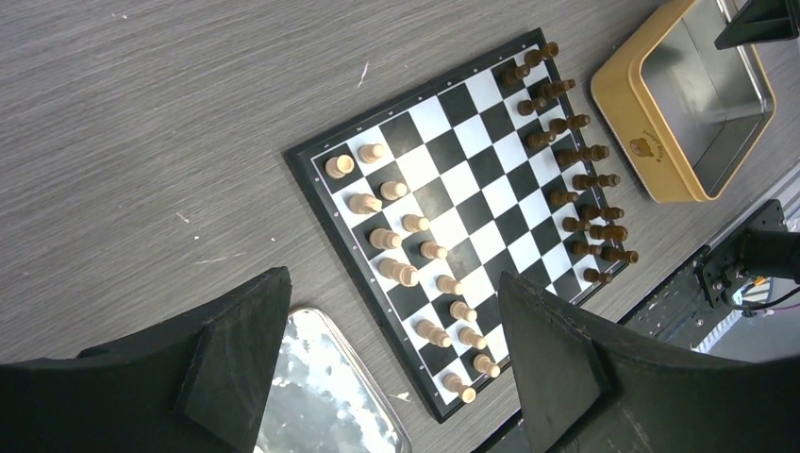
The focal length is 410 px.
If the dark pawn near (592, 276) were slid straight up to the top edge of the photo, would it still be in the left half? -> no
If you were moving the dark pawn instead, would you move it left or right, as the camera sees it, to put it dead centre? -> left
